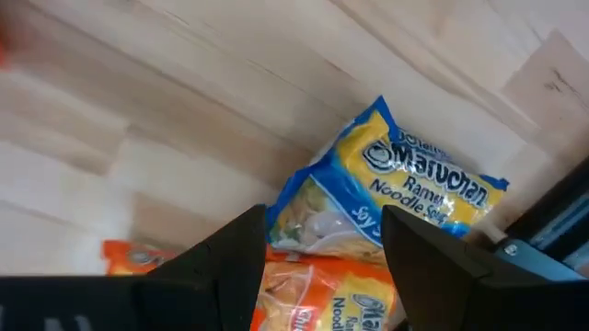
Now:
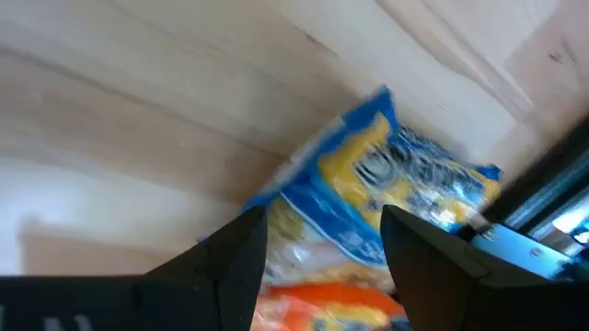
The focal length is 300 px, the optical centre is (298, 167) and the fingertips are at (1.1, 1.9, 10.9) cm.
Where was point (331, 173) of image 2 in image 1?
[344, 157]
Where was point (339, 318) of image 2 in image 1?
[354, 291]
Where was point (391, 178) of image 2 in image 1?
[392, 166]
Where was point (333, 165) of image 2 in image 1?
[345, 151]
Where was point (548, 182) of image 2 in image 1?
[568, 205]
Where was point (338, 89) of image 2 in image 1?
[355, 102]
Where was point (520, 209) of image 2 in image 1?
[544, 230]
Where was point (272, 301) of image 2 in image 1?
[300, 266]
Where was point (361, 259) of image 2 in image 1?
[372, 239]
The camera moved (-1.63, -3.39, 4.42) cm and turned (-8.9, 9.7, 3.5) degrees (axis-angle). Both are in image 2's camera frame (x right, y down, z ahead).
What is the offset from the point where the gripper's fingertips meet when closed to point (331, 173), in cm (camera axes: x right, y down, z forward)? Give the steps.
In image 1: (344, 157)
Lens distortion: small
Without the rotation = (344, 157) rotated by (8.9, -9.7, -3.5) degrees = (291, 109)
Parallax in y = 109 − 173 = -64 px
Pixels from centre = 109 − 167 = -58 px
Depth = (focal length × move down − pixels from centre × move ahead) ÷ parallax = (300 × (-3.39) − (-58) × 4.42) ÷ (-64) = (-1017 − (-256.36)) ÷ (-64) = -760.64 ÷ (-64) = 11.9 cm
Right of the camera = (x − centre x) × depth ÷ focal length = (331 − 298) × 11.9 ÷ 300 = 1.3 cm
Down from the camera = (y − centre y) × depth ÷ focal length = (173 − 167) × 11.9 ÷ 300 = 0.2 cm
From the fingertips = (right, down, depth) − fingertips = (1.3, 0.2, 11.9) − (1.1, 1.9, 10.9) = (0.2, -1.7, 1.0) cm
Between the fingers? maybe
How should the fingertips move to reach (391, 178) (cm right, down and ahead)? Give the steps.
In image 1: (392, 166)
Lens distortion: small
Without the rotation = (392, 166) rotated by (8.9, -9.7, -3.5) degrees = (338, 116)
Parallax in y = 116 − 178 = -62 px
Pixels from centre = 116 − 167 = -51 px
Depth = (focal length × move down − pixels from centre × move ahead) ÷ parallax = (300 × (-3.39) − (-51) × 4.42) ÷ (-62) = (-1017 − (-225.42)) ÷ (-62) = -791.58 ÷ (-62) = 12.8 cm
Right of the camera = (x − centre x) × depth ÷ focal length = (391 − 298) × 12.8 ÷ 300 = 4.0 cm
Down from the camera = (y − centre y) × depth ÷ focal length = (178 − 167) × 12.8 ÷ 300 = 0.5 cm
From the fingertips = (right, down, depth) − fingertips = (4.0, 0.5, 12.8) − (1.1, 1.9, 10.9) = (2.9, -1.4, 1.9) cm
Between the fingers? no
